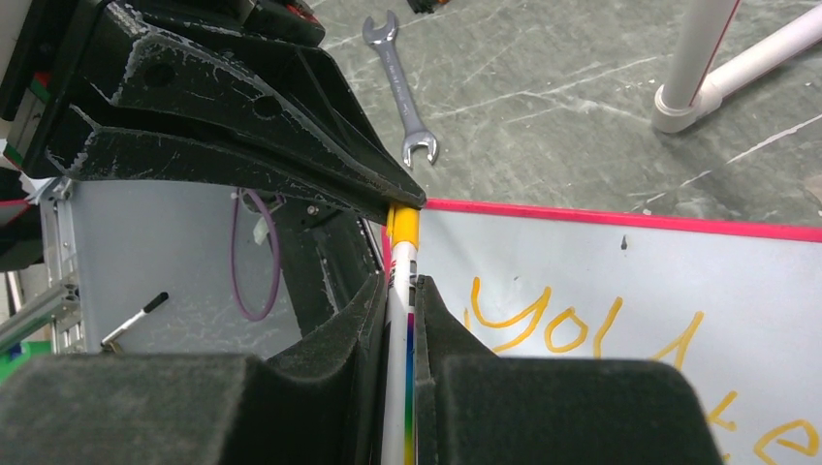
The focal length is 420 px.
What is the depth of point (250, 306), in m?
0.525
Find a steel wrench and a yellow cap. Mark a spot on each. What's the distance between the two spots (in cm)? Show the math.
Steel wrench: at (421, 138), depth ≈ 47.5 cm
Yellow cap: at (403, 217), depth ≈ 17.6 cm
Difference in the image plane ≈ 9.9 cm
Depth difference = 47.5 - 17.6 = 29.9 cm
Straight-line distance = √(difference in the image plane² + depth difference²) = √(9.9² + 29.9²) = 31.5 cm
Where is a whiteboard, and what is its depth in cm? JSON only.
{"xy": [591, 285], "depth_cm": 23.1}
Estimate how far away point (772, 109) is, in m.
0.354
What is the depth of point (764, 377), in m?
0.211
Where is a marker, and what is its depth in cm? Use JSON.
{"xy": [400, 389], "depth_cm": 10.5}
